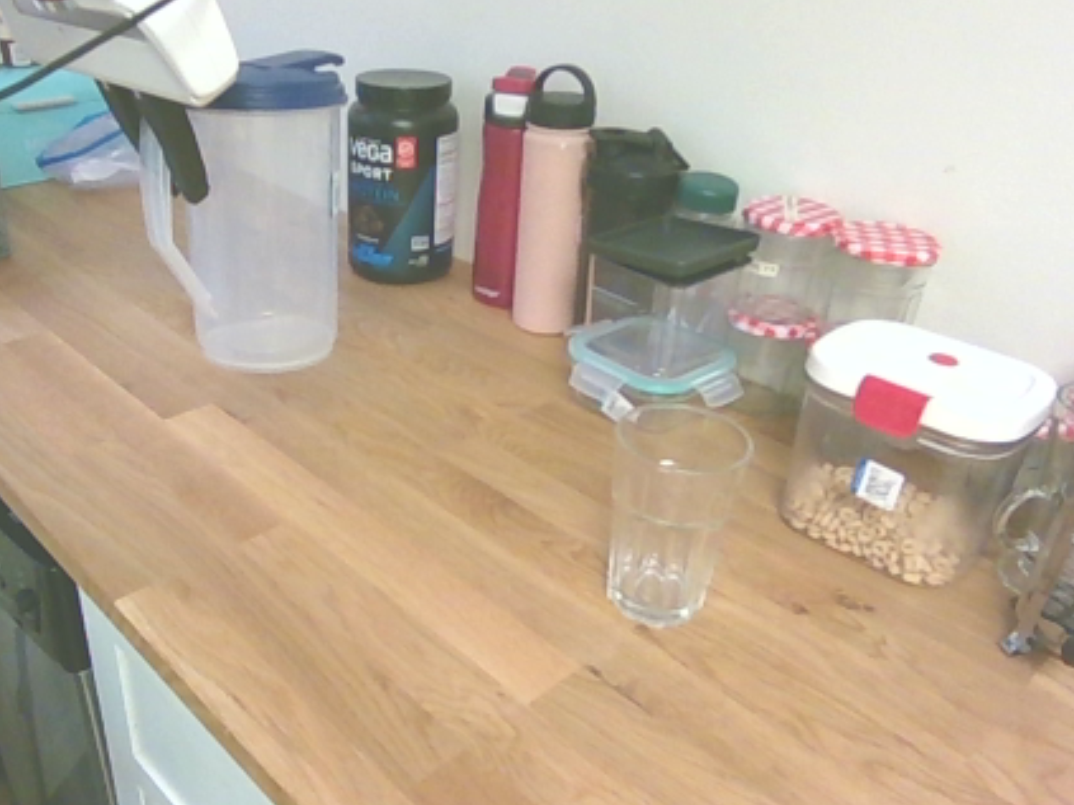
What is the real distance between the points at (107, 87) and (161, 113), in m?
0.043
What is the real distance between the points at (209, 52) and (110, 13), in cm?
6.4
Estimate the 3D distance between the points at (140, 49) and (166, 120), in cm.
7.7
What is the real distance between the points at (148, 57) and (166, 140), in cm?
8.7
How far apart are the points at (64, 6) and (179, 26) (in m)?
0.107
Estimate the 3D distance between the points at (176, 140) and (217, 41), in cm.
11.0
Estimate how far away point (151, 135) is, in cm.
64.8
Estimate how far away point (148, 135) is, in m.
0.650
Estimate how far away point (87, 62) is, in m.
0.621
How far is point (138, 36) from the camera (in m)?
0.558
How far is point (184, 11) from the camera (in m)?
0.537
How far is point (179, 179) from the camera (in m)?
0.671
